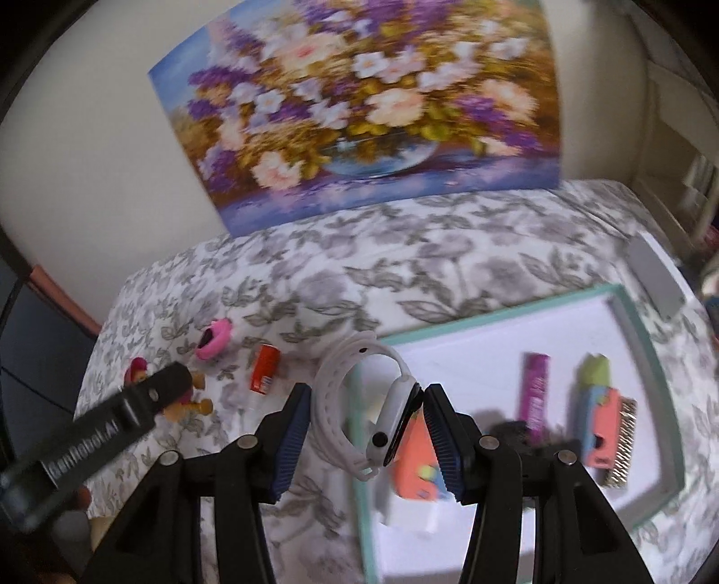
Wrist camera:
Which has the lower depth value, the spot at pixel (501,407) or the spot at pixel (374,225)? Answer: spot at pixel (501,407)
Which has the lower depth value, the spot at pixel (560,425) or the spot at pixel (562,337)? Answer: spot at pixel (560,425)
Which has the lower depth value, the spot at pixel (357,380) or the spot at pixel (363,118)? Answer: spot at pixel (357,380)
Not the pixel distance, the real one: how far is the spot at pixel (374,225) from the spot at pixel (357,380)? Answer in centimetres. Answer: 22.7
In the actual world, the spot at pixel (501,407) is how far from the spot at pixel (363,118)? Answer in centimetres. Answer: 37.2
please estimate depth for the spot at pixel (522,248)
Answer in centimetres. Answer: 28.3
